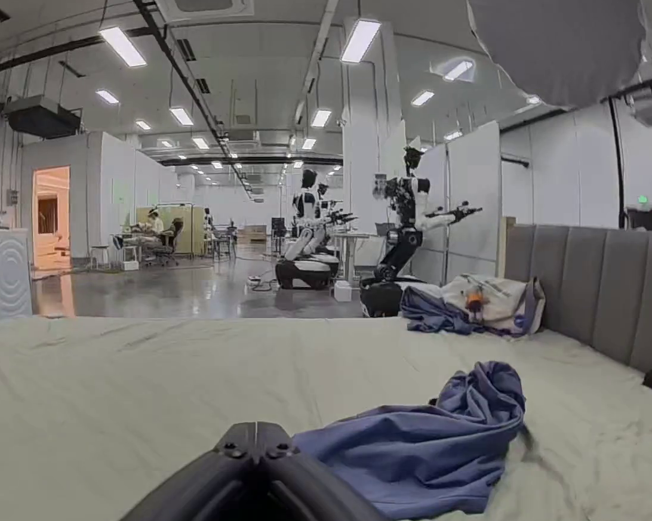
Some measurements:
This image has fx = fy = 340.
nearest pick (the surface at (420, 17), the surface at (192, 426))	The surface at (192, 426).
the surface at (271, 96) camera distance	782cm.
real distance the surface at (420, 17) to the surface at (192, 426)	755cm.
closer to viewer the surface at (430, 426) vs the surface at (366, 36)	The surface at (430, 426).
the surface at (370, 152) distance from lens	636cm.
the surface at (339, 82) camera distance	692cm.
range the surface at (366, 36) to the surface at (370, 152)	254cm.
